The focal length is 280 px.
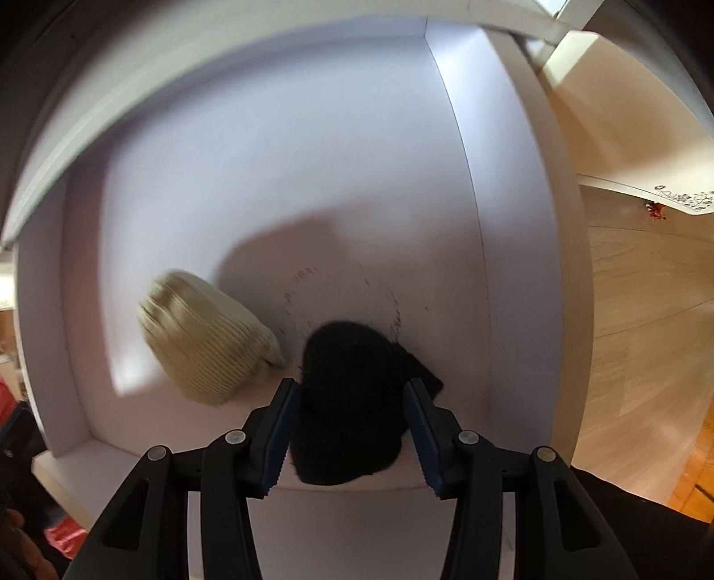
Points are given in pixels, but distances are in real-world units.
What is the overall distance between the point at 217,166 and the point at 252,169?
0.033 metres

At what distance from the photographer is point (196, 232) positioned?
18.1 cm

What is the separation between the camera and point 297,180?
170mm

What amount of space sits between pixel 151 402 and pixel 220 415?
0.291 feet

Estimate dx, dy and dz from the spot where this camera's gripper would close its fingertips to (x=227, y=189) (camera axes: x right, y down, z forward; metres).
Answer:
(-0.091, -0.125, 0.046)

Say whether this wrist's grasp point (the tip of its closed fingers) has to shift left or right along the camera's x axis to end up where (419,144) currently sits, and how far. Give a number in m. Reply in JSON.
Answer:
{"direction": "right", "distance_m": 0.048}

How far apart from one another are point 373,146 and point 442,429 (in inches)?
6.86

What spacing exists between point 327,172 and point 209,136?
116 mm

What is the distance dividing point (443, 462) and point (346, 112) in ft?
0.700

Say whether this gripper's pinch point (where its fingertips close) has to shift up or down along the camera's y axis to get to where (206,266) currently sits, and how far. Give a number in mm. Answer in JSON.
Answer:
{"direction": "up", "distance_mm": 69}

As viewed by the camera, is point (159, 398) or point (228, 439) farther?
point (159, 398)

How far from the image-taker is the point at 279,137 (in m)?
0.169

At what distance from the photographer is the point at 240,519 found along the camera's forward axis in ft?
0.144

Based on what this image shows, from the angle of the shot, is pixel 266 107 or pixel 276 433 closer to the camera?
pixel 276 433

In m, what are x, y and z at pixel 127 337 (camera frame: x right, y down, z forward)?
(-0.221, 0.029, 0.206)

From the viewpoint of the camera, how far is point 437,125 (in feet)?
0.523

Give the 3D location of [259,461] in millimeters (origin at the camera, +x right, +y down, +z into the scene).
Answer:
(-26, 43, 67)

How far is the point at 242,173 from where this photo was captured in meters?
0.173

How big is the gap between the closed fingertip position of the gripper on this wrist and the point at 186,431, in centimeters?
18.9

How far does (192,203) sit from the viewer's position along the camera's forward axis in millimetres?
180

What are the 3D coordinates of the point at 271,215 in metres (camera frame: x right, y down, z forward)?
(-0.054, -0.065, 0.176)

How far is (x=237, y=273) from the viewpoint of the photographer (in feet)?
0.602

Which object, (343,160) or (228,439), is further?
(343,160)

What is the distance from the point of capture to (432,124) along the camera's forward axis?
160 mm

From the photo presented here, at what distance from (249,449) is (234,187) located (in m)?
0.176
